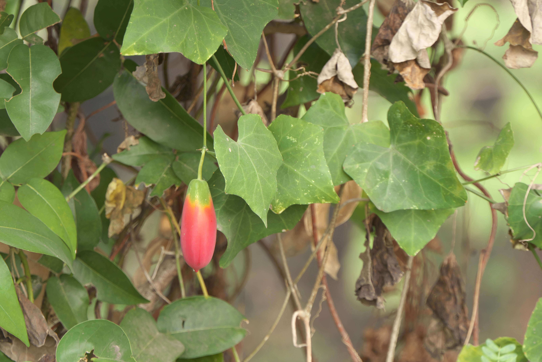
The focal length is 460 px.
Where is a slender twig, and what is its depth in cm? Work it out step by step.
Position in the image: (227, 84)
Opposite edges: (212, 55), (244, 114)
Size in pixels = sqrt((244 - 212)^2 + (114 - 55)^2) = 67 px
Real size: about 3.7 cm
Distance = focal length * real size / size in pixels = 460 * 3.7 / 67 = 25.4 cm
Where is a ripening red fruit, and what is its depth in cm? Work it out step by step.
Position in the image: (198, 225)
Opposite edges: (197, 271), (199, 179)
Size in pixels = sqrt((199 - 197)^2 + (271 - 179)^2) = 92 px
Real size: about 4.2 cm
Distance = focal length * real size / size in pixels = 460 * 4.2 / 92 = 21.0 cm
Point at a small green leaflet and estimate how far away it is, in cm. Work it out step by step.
Position in the image: (407, 166)
Opposite edges: (355, 145), (465, 191)
Size in pixels = sqrt((465 - 355)^2 + (191 - 145)^2) = 119 px
Real size: about 7.0 cm
Distance = focal length * real size / size in pixels = 460 * 7.0 / 119 = 27.1 cm
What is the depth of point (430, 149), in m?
0.27
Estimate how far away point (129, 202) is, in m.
0.32
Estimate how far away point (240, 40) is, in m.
0.24
